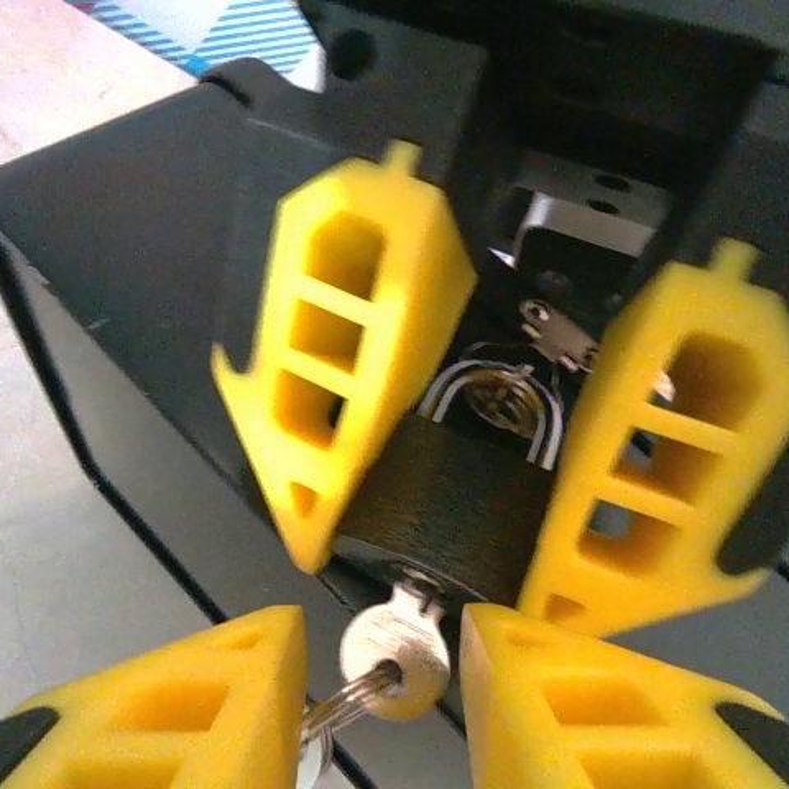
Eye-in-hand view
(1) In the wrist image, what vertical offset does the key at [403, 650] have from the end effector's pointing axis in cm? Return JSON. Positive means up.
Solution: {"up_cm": -0.3}
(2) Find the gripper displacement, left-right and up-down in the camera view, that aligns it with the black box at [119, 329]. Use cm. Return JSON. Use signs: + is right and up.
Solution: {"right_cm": -5.2, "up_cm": 2.8}
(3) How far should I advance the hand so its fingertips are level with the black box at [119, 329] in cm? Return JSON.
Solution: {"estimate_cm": 5.2}
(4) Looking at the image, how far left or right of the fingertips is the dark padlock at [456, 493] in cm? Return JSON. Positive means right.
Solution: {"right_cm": 1.1}
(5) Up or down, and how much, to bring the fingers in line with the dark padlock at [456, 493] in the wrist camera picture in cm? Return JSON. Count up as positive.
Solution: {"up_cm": 1.7}
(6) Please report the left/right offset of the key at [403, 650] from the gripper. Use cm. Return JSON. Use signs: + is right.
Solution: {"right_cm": 0.3}
